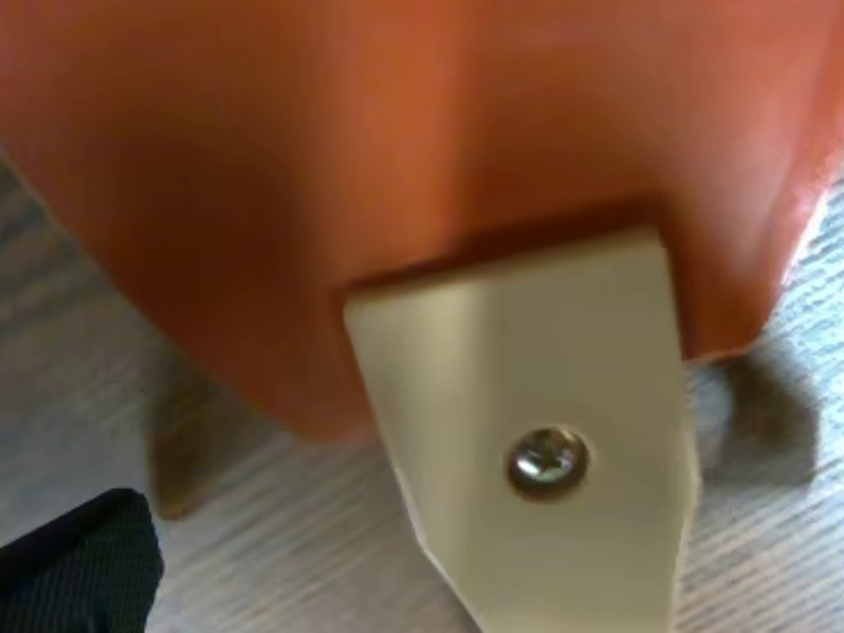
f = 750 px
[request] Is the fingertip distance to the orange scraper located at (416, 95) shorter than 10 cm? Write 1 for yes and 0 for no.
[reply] 1
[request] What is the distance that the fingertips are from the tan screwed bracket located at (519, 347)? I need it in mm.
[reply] Around 30 mm.
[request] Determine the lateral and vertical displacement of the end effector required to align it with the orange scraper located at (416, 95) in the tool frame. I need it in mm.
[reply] Left by 9 mm, up by 54 mm.
